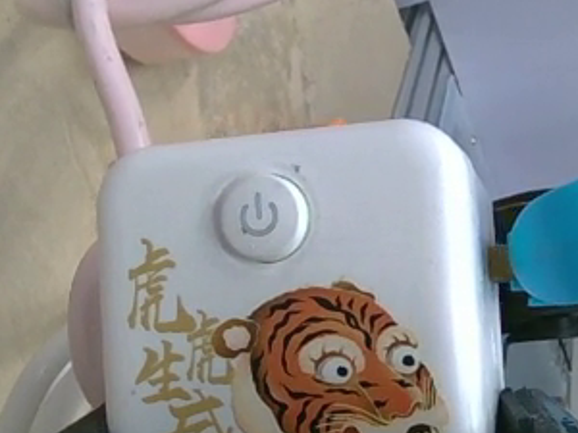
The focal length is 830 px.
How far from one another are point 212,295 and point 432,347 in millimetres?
31

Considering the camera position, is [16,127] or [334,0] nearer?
[16,127]

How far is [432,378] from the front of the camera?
0.363ft

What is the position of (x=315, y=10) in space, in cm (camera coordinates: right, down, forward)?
(1.8, -12.9, 53.0)

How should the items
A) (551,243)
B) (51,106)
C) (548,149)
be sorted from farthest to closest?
(548,149), (51,106), (551,243)

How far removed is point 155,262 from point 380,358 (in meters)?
0.035

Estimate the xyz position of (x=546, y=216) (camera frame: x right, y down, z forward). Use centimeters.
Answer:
(3.6, 0.0, 11.2)

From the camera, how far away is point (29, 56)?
30.4 cm

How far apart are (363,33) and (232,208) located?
0.504 meters

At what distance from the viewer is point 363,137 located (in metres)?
0.118

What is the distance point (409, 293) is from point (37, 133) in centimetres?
21.7

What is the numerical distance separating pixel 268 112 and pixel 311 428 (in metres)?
0.354

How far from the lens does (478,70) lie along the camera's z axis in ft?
2.515

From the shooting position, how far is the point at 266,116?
45.2 cm

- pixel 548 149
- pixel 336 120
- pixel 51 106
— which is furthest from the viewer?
pixel 548 149

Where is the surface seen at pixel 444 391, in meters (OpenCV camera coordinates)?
(0.021, 0.024, 0.110)

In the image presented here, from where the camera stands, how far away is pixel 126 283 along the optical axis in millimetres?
120

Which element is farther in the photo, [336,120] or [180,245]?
[336,120]

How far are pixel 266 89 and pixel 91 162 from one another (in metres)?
0.155

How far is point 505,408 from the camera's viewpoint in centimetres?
12.6

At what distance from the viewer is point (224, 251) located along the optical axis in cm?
11.7

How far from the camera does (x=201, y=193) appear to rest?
120 millimetres
